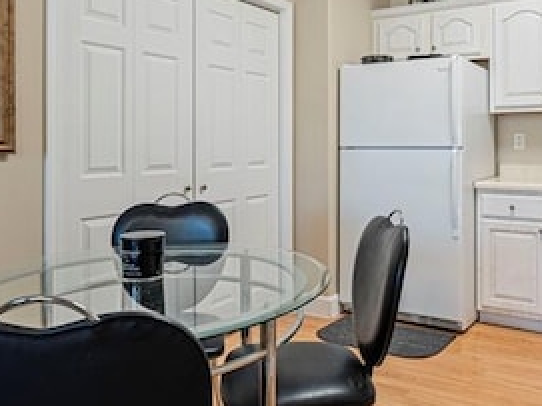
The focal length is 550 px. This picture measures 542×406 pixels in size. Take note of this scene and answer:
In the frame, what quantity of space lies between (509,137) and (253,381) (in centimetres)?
283

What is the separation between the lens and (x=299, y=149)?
3.71 m

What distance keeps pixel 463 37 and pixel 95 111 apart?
94.4 inches

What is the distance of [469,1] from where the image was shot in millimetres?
3435

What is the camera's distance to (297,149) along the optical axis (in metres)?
3.72

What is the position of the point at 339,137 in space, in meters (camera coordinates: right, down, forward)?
(0.48, -0.45, 3.64)

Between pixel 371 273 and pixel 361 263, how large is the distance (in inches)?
4.1

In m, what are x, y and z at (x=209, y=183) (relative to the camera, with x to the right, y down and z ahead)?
(-0.32, -0.13, 3.19)

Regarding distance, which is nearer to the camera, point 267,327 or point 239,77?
point 267,327

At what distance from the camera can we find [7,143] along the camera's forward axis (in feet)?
7.30

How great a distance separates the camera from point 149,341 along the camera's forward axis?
85cm

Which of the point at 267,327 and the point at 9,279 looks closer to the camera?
the point at 267,327

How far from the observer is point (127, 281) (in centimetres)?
178

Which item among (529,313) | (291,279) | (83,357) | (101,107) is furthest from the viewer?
(529,313)

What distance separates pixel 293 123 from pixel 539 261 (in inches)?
70.7

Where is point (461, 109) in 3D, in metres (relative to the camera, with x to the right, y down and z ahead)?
(1.16, -0.57, 3.14)

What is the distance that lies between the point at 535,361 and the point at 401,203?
46.0 inches

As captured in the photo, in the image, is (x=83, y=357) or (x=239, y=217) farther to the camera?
(x=239, y=217)

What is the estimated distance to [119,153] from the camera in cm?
270

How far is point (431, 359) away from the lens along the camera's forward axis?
2.97 m

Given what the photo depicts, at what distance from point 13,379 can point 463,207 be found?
9.27 feet

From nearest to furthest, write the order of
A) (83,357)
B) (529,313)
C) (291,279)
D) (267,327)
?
(83,357) → (267,327) → (291,279) → (529,313)

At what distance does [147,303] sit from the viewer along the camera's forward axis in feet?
5.19
